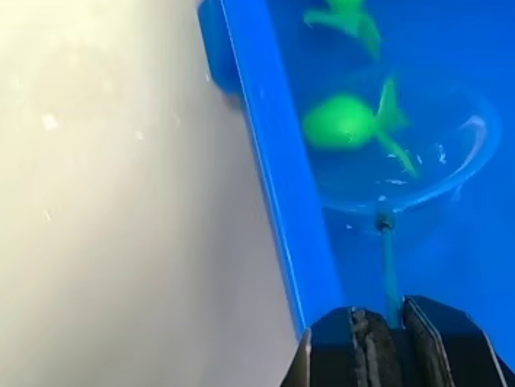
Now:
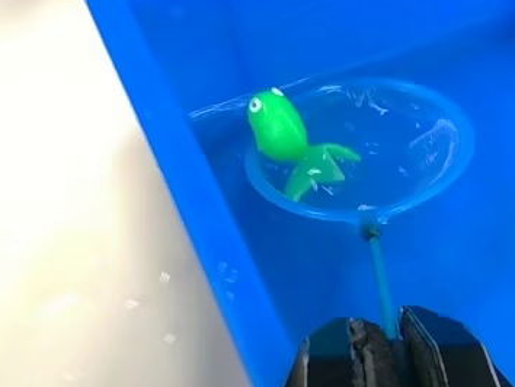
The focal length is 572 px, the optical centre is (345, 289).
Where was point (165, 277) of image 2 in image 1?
[177, 121]
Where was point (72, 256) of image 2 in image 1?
[86, 74]
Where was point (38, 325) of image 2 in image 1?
[42, 132]
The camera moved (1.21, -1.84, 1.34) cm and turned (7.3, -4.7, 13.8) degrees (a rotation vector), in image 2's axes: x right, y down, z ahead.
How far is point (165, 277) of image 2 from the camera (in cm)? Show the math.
Same point in image 1: (177, 121)
Lens distortion: small
Without the rotation = (177, 121) rotated by (-7.3, 4.7, -13.8) degrees = (205, 237)
Parallax in x = 205 - 165 = 40 px
Pixels from centre = 205 - 345 = -140 px
Depth = (focal length · move right - pixels from centre · move ahead) / parallax = (572 · 1.21 - (-140) · 1.34) / 40 = (692.12 - (-187.6)) / 40 = 879.72 / 40 = 22.0 cm
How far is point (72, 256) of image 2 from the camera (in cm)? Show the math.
Same point in image 1: (86, 74)
Lens distortion: small
Without the rotation = (86, 74) rotated by (-7.3, 4.7, -13.8) degrees = (115, 216)
Parallax in x = 115 - 72 = 43 px
Pixels from centre = 115 - 345 = -230 px
Depth = (focal length · move right - pixels from centre · move ahead) / parallax = (572 · 1.21 - (-230) · 1.34) / 43 = (692.12 - (-308.2)) / 43 = 1000.32 / 43 = 23.3 cm
